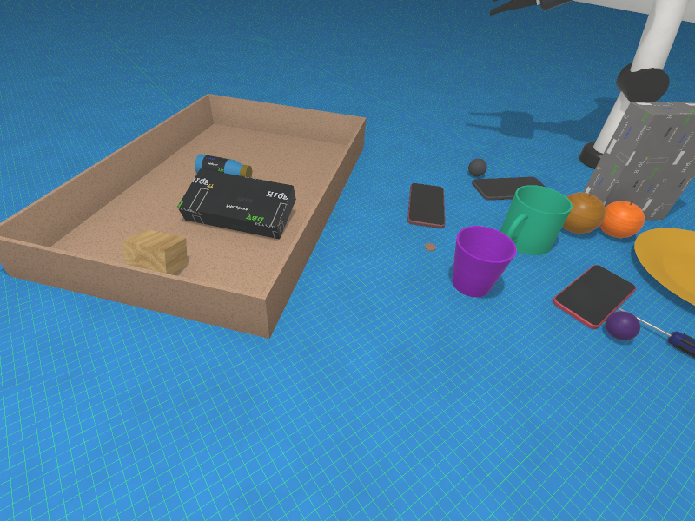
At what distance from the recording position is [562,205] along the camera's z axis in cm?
66.8

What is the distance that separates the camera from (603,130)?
916mm

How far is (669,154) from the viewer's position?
67.9 cm

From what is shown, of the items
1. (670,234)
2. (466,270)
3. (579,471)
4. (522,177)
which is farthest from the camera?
(522,177)

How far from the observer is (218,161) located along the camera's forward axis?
768 mm

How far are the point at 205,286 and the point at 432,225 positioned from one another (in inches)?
16.51

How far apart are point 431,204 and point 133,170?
0.584m

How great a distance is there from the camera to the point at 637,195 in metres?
0.733

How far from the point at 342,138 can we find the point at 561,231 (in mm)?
524

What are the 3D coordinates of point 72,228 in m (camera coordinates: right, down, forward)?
(-0.456, -0.053, 0.645)

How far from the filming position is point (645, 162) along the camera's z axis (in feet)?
2.245

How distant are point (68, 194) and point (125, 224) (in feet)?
0.301

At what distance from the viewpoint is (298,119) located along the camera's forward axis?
0.939 metres

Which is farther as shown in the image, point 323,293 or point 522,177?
point 522,177

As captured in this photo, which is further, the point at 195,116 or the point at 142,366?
the point at 195,116

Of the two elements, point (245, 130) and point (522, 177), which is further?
point (245, 130)

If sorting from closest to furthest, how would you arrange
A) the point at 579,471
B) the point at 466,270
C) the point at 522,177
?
1. the point at 579,471
2. the point at 466,270
3. the point at 522,177

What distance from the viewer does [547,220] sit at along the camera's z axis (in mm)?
626

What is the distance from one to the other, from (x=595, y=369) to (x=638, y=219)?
33.8 cm

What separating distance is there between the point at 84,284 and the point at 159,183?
0.303 m

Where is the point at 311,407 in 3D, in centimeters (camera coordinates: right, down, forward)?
(-4.1, 16.7, 44.0)

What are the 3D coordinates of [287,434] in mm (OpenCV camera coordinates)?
(-64, 186, 416)

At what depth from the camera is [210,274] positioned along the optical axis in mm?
586
